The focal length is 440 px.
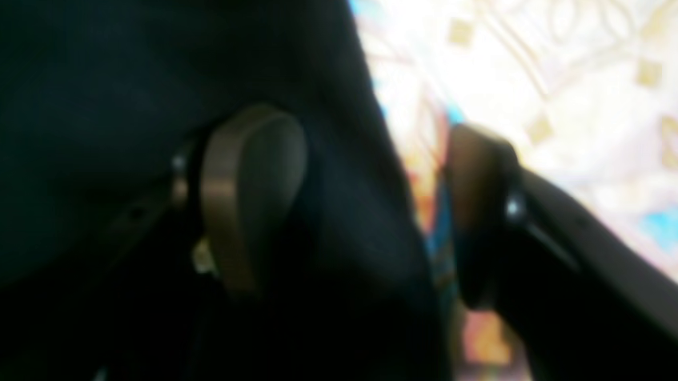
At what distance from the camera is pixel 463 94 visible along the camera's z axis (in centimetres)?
11.8

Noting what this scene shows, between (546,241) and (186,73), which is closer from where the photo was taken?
(546,241)

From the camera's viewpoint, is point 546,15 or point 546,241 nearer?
point 546,241

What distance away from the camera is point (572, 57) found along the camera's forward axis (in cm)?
11.7

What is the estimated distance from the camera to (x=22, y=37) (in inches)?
4.28

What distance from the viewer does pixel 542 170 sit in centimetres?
11.9

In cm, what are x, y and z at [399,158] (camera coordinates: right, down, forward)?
(1.6, -0.8, 11.3)

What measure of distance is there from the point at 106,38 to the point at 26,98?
0.025 meters

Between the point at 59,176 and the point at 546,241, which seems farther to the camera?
the point at 59,176

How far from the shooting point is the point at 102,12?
0.109 metres

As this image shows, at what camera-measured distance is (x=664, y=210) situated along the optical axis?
0.389ft

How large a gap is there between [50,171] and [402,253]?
90 mm

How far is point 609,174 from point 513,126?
3.0cm

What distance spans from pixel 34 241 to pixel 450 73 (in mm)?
116

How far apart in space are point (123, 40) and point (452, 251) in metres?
0.096

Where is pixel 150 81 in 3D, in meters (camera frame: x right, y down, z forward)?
(-0.047, -0.027, 0.110)

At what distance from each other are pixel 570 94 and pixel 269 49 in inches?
3.21

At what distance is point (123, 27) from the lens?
0.358ft

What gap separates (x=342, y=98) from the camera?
107 mm

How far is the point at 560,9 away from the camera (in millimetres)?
116

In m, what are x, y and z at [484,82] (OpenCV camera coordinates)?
(0.040, -0.030, 0.118)
